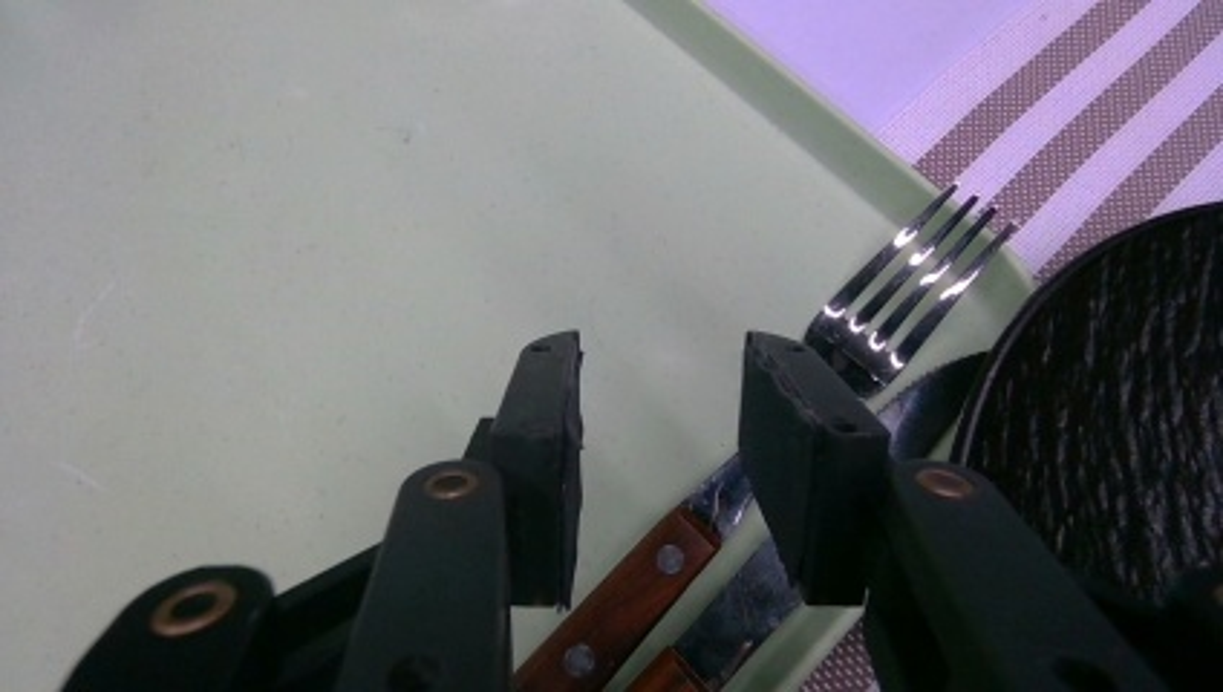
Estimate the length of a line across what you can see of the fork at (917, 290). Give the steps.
Physical size: about 2.2 cm
Edges: (878, 253), (943, 315)
Size in the image = sqrt((943 - 878)^2 + (315 - 253)^2) = 90 px
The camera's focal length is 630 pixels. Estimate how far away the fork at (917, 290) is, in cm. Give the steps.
Distance from the camera = focal length * physical size / size in the image = 630 * 2.2 / 90 = 15.4 cm
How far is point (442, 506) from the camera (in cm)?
6.6
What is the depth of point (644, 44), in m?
0.193
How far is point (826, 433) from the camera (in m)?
0.073
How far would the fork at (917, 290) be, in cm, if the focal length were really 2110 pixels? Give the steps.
Distance from the camera = focal length * physical size / size in the image = 2110 * 2.2 / 90 = 51.6 cm
